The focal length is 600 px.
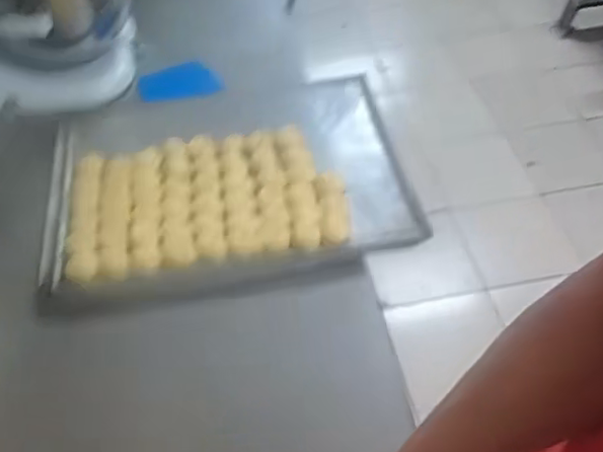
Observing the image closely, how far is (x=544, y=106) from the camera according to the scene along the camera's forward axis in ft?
6.886

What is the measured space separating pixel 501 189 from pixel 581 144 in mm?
350

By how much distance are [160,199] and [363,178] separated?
0.268m

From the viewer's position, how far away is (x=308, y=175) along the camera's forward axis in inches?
31.39

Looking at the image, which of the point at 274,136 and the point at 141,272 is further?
the point at 274,136

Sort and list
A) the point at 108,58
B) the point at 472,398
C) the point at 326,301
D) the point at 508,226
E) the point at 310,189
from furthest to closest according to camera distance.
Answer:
the point at 508,226 > the point at 108,58 > the point at 310,189 > the point at 326,301 > the point at 472,398

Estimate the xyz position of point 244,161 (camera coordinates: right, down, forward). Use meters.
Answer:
(-0.077, -0.087, 0.812)

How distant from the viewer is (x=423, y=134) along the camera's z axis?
2026mm

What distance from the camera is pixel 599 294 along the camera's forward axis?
1.225ft

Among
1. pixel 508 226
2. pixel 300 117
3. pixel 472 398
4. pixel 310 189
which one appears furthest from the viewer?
pixel 508 226

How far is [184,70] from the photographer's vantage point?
3.272 feet

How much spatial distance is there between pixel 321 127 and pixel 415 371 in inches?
34.90

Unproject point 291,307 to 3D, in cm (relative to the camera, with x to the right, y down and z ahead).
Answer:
(-1.2, 9.4, 69.8)

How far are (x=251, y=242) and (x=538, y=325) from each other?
1.312 feet

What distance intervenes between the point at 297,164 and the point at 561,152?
1.458 m

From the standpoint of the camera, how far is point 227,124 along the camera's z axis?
89.7cm

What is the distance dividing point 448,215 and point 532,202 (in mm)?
272

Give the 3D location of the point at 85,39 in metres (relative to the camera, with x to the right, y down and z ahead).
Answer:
(-0.330, -0.286, 0.917)

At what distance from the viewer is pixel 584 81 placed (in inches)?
85.84

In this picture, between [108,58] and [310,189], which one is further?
[108,58]

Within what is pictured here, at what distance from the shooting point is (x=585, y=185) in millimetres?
1894

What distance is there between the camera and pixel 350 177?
0.806 meters

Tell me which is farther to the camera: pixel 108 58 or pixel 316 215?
pixel 108 58
